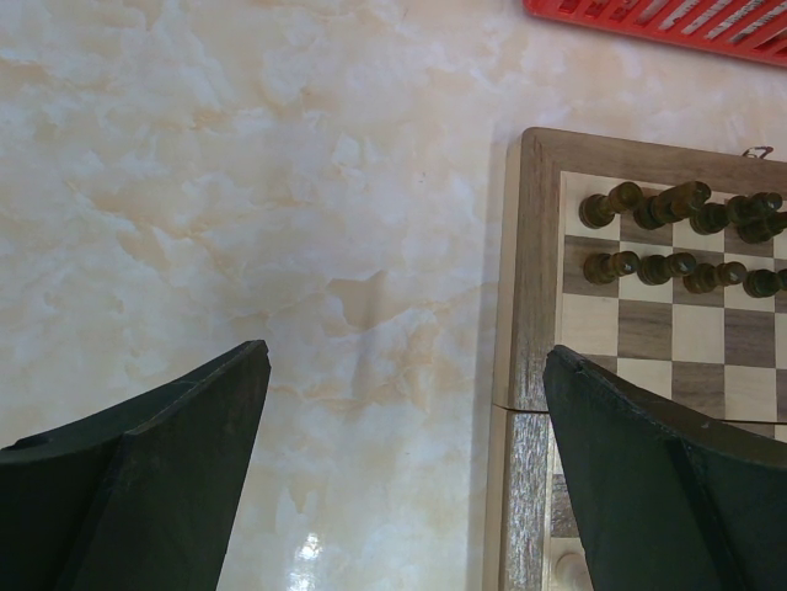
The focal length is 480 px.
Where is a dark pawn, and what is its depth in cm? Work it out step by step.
Location: (603, 267)
Edge pixels: (583, 270), (638, 265)
Span in the image = √((638 − 583)² + (270 − 265)²) = 55 px
True span ≈ 2.7 cm
Distance from the camera = focal length × true span ÷ span in the image = 480 × 2.7 ÷ 55 = 23.6 cm
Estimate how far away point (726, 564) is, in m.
0.066
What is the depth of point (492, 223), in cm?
26.4
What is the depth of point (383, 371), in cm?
24.9
